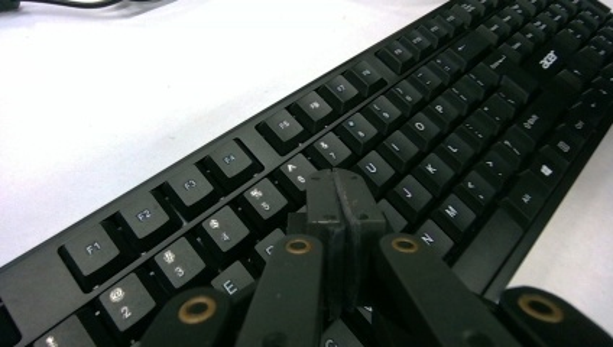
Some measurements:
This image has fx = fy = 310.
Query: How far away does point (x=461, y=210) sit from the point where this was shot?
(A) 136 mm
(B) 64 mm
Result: (A)
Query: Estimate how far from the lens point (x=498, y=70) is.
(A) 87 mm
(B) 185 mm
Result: (B)
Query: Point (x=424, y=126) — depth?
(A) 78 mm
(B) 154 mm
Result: (B)
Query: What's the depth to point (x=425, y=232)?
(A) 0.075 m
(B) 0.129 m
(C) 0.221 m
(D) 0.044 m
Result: (B)
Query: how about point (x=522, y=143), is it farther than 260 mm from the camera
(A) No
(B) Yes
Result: (A)
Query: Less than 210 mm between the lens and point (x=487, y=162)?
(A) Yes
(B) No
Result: (A)
